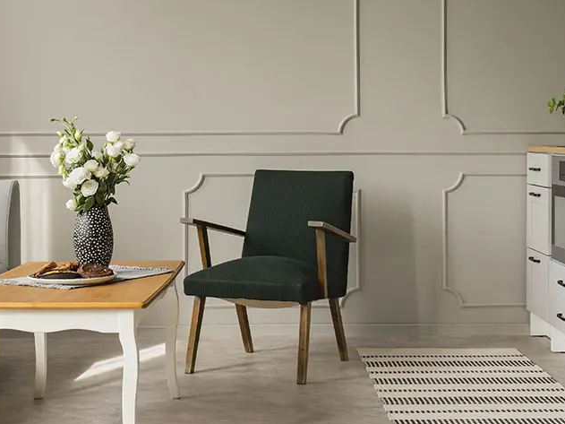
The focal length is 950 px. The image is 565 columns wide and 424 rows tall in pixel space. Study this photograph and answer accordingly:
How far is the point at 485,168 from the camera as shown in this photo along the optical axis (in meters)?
4.94

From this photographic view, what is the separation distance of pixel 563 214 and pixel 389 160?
1.01 metres

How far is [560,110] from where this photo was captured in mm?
4935

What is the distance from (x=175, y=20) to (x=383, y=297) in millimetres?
1785

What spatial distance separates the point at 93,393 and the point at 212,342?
1066 mm

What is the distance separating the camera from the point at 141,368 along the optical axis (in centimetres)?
419

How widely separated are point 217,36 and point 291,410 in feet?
7.21

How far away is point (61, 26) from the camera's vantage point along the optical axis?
491 cm

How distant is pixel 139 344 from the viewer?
4.74 metres

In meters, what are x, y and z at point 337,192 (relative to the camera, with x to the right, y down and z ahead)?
(0.26, -0.09, 4.48)

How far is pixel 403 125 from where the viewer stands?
4.94 m

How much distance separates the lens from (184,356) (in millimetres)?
4433

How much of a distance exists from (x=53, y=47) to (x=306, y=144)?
1.39m

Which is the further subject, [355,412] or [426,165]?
[426,165]

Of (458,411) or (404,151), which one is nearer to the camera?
(458,411)

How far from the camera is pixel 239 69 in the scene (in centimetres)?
493

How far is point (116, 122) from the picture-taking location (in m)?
4.92

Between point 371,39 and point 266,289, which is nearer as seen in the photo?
point 266,289

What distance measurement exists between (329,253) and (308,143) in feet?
2.73

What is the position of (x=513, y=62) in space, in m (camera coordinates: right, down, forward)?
(1.19, -0.77, 4.93)

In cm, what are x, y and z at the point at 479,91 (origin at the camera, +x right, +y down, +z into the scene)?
(102, -62, 494)
